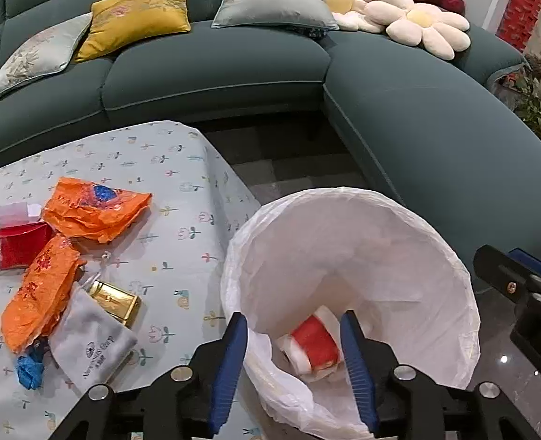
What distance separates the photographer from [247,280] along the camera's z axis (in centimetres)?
25.7

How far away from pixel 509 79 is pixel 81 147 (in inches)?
77.69

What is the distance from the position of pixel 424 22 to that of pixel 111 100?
51.63 inches

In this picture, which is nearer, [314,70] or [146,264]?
[146,264]

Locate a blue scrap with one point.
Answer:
[29,367]

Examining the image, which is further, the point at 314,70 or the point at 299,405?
the point at 314,70

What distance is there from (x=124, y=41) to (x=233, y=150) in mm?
592

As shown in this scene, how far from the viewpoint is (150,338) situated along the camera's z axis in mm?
226

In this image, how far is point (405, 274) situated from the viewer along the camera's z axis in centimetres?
33.6

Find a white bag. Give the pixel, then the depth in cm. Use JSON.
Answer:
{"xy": [390, 238], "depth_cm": 33.3}

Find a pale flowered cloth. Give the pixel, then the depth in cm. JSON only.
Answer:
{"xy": [178, 172], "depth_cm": 35.4}

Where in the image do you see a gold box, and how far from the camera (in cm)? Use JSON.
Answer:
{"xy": [114, 304], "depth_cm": 22.9}

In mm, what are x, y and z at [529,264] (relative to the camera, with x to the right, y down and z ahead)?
(147, 22, 115)

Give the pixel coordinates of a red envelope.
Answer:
(22,247)

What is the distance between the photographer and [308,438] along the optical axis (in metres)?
0.289

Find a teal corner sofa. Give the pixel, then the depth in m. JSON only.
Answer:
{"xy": [433, 134], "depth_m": 0.552}

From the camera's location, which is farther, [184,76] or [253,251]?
[184,76]

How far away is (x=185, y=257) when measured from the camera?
279 millimetres

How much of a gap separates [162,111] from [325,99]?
50.1 centimetres

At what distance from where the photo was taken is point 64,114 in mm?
668

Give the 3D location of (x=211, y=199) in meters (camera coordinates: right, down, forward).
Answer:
(-0.070, -0.024, 0.339)

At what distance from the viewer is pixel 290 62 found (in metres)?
0.796

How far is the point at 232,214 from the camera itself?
0.448m
